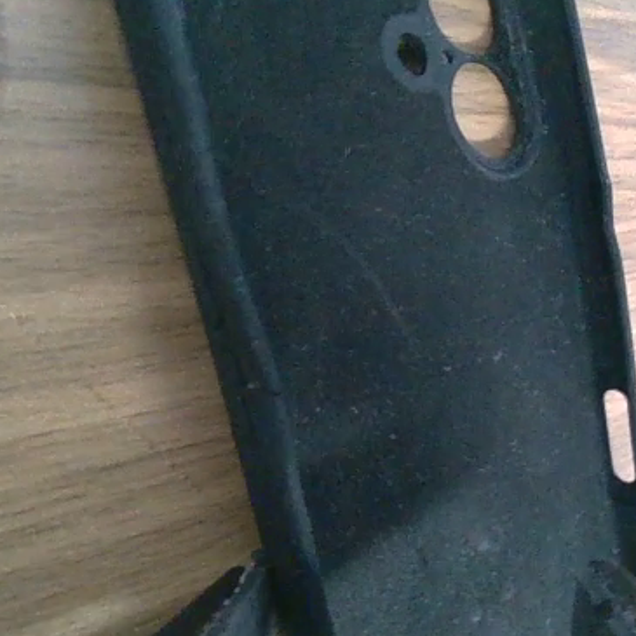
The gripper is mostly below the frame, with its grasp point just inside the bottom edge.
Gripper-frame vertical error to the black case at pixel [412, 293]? 0.04 meters up
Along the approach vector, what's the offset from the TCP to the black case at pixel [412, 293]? approximately 0.03 meters
